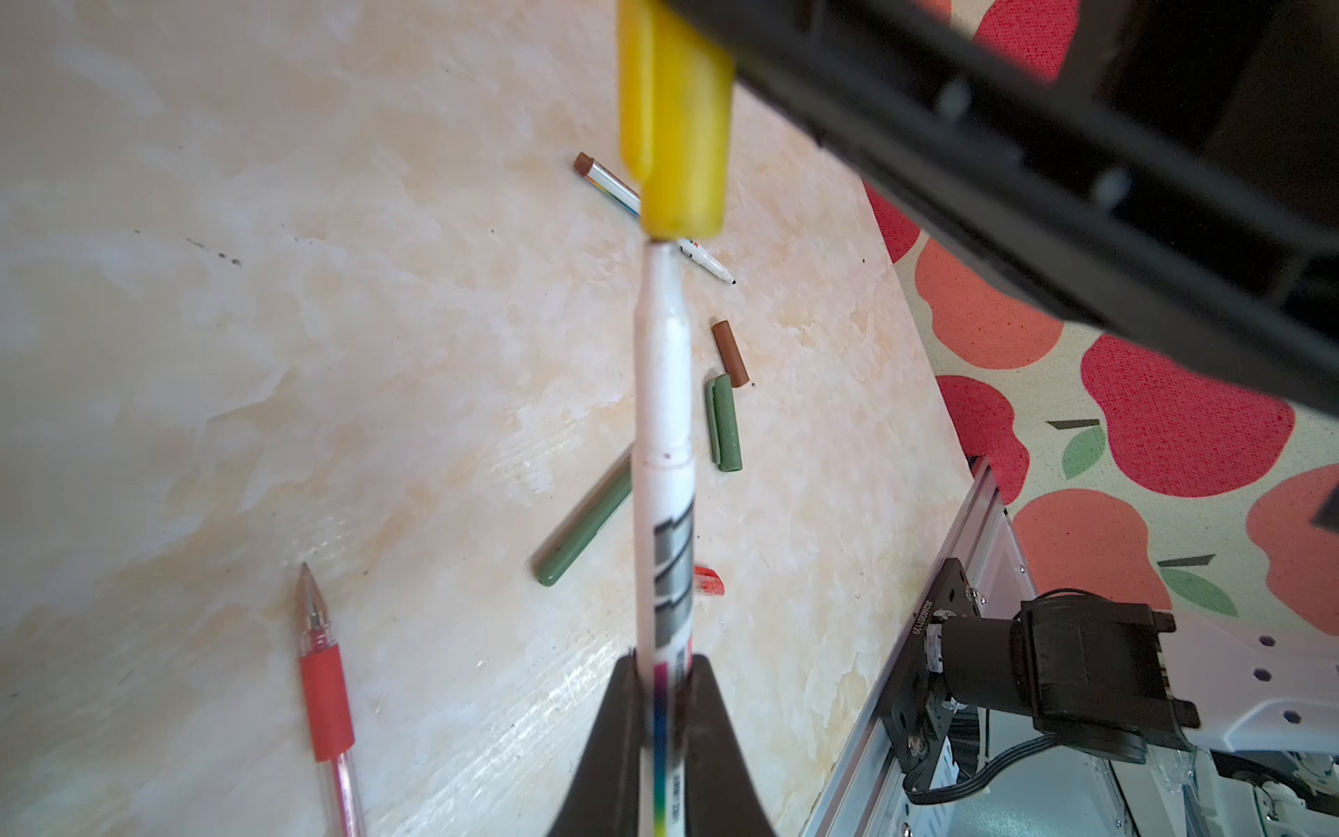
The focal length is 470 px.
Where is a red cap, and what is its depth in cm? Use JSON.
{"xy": [710, 581], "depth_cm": 25.8}
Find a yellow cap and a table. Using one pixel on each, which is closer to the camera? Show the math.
Yellow cap: pixel (684, 145), depth ≈ 5.4 cm
Table: pixel (290, 290), depth ≈ 16.9 cm
Comparison: 5.4 < 16.9
Closer to the camera: yellow cap
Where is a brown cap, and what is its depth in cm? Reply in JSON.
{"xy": [729, 353], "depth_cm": 31.0}
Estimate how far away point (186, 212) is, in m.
0.156
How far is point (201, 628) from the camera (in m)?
0.137
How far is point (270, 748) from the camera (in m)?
0.140
